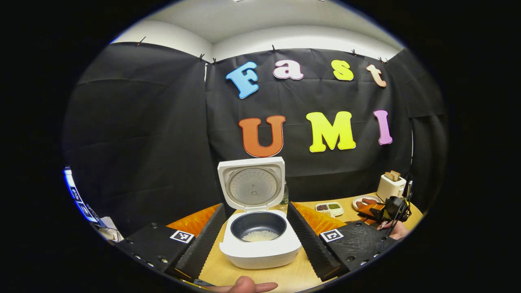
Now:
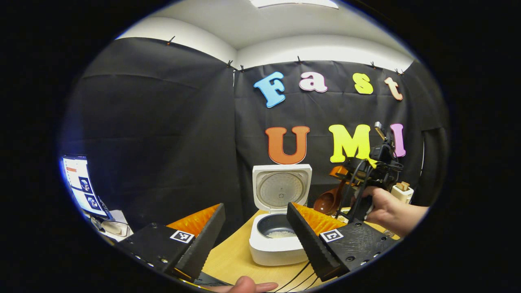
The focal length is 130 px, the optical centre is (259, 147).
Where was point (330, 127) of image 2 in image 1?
[308, 116]
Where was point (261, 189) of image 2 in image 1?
[230, 186]
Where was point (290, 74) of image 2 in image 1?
[264, 63]
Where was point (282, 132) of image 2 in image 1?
[257, 123]
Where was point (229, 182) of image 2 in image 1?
[206, 179]
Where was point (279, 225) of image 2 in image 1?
[258, 224]
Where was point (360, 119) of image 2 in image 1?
[340, 106]
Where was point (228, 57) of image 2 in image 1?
[201, 51]
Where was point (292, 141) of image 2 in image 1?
[267, 132]
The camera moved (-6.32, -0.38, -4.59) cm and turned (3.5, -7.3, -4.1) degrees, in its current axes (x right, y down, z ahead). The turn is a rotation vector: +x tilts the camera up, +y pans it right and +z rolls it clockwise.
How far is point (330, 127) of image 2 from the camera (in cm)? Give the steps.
In image 1: (308, 116)
Lens distortion: too large to triangulate
Depth ≈ 80.3 cm
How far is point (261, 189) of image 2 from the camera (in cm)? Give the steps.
In image 1: (230, 186)
Lens distortion: too large to triangulate
Depth ≈ 47.1 cm
